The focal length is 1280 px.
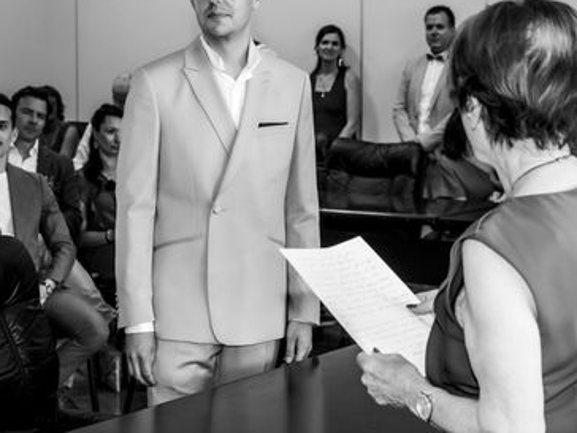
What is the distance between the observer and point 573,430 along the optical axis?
5.19 ft

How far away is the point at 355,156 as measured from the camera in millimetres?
7050

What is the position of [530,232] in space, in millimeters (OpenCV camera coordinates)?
(291, 19, 1555)

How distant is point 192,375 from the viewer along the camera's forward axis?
3079 millimetres

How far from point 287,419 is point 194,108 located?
93 cm

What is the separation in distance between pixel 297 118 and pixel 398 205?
341 centimetres

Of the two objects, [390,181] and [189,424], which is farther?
[390,181]

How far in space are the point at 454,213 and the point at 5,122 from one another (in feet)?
6.90

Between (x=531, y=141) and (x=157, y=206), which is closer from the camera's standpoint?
(x=531, y=141)

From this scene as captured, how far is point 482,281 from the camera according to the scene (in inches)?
60.1

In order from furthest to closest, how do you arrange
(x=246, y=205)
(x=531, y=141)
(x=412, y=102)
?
1. (x=412, y=102)
2. (x=246, y=205)
3. (x=531, y=141)

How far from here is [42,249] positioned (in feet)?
17.2

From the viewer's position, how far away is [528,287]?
5.02 feet

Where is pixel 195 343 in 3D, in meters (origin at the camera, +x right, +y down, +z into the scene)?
(-0.22, 0.30, 3.07)

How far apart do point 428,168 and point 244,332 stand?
4.39m

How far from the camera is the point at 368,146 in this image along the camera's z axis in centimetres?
709

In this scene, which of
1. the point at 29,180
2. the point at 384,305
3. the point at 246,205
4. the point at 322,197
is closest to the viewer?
the point at 384,305

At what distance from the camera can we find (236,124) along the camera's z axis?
307cm

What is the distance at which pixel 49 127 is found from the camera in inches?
339

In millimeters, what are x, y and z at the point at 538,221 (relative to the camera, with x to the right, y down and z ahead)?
(304, 6, 1574)

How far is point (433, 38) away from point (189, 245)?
233 inches

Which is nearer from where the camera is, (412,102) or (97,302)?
(97,302)

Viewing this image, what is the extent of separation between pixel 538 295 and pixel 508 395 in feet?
0.41
